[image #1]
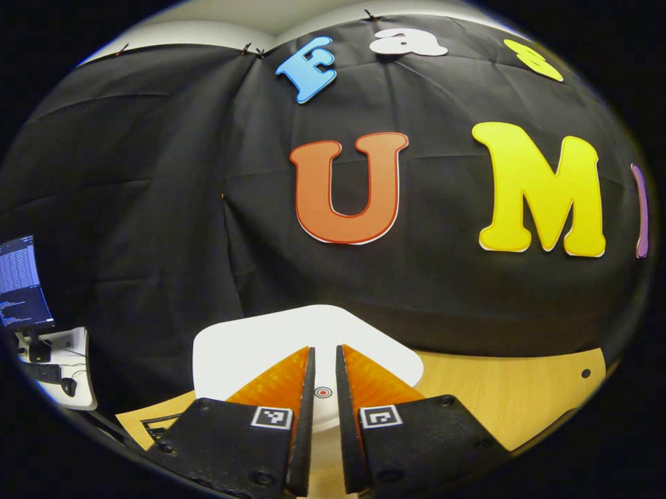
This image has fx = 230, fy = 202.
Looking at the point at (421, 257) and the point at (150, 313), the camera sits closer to the point at (421, 257).
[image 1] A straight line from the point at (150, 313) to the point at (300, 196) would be sixty-six centimetres long.
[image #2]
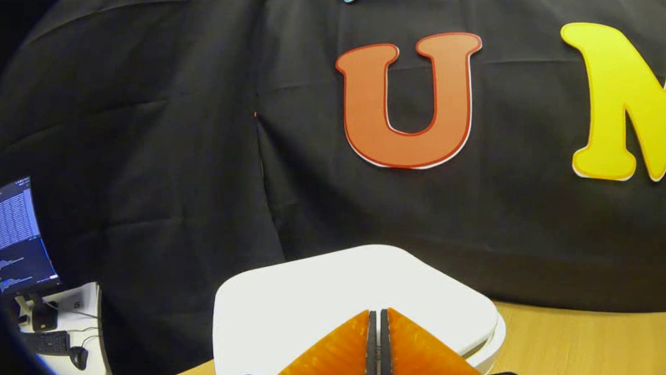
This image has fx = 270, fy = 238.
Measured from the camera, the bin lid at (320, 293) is nineteen centimetres away.
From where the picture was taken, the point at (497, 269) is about forty centimetres away.
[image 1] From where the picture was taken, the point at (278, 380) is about ten centimetres away.
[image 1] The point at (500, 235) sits thirty-four centimetres from the camera.
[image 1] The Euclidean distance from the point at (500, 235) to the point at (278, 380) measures forty-four centimetres.
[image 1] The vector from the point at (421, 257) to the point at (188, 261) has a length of sixty-seven centimetres.
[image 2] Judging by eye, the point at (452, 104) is forty centimetres from the camera.
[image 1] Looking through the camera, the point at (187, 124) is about fifty-one centimetres away.
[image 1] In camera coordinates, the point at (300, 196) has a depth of fifty-five centimetres.
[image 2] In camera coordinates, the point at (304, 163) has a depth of sixty-four centimetres.
